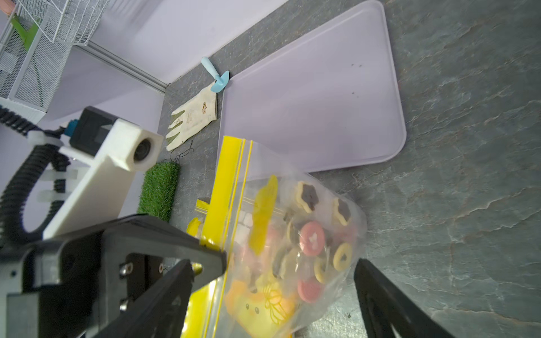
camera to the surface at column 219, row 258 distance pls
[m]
0.125 m
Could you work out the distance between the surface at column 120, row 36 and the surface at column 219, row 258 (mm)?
806 mm
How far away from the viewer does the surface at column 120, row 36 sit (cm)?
61.6 cm
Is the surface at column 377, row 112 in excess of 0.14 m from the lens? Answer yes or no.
yes
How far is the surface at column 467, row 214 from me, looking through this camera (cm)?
20.7 cm
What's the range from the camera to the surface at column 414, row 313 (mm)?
63 mm
